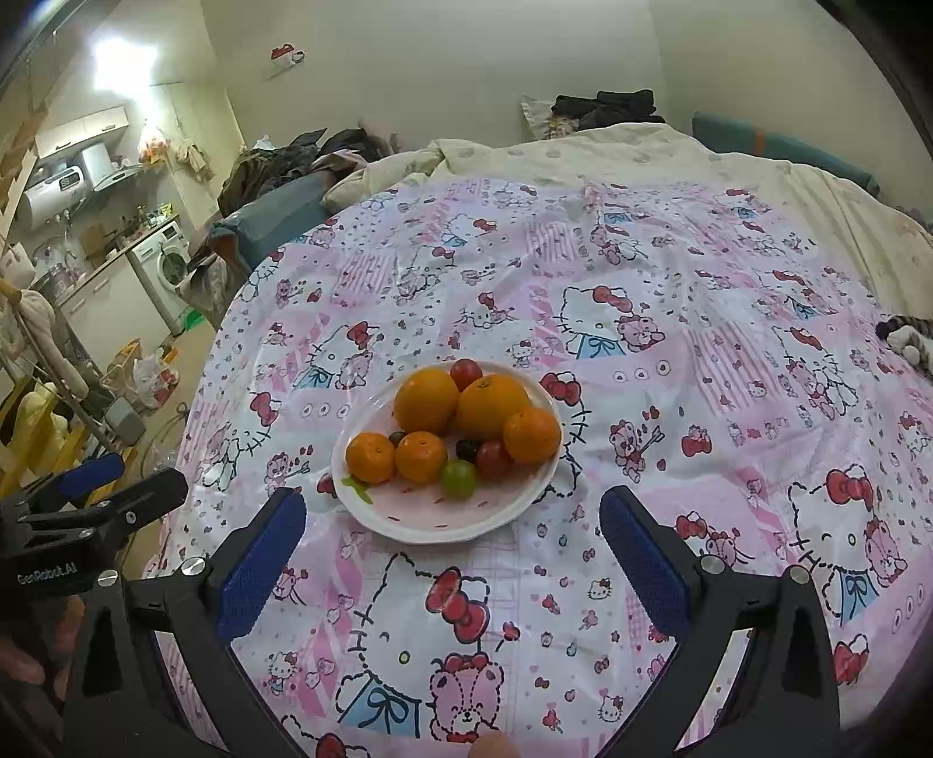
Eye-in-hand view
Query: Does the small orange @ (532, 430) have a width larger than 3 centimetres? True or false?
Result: true
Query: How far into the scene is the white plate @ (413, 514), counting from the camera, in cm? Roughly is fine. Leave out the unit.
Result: 27
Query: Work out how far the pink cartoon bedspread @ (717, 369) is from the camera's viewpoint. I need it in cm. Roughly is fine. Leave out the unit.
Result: 28
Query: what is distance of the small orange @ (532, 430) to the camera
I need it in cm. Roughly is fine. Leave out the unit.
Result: 25
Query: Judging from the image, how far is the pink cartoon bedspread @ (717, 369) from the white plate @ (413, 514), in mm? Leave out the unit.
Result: 307
